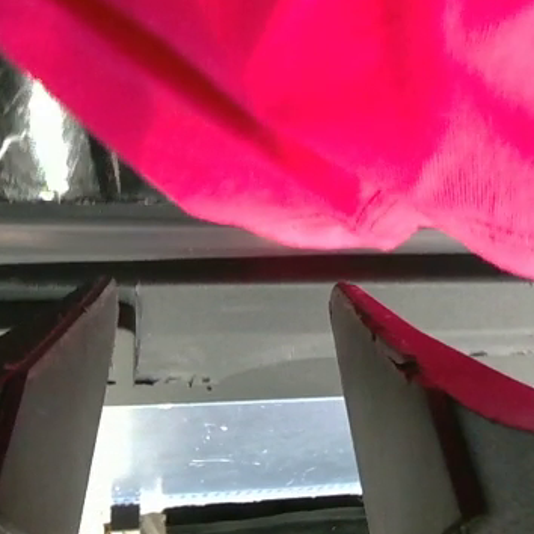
**fingers to the pink cloth at (x=344, y=47) how far
A rough figure will do.**
Distance is 0.07 m.

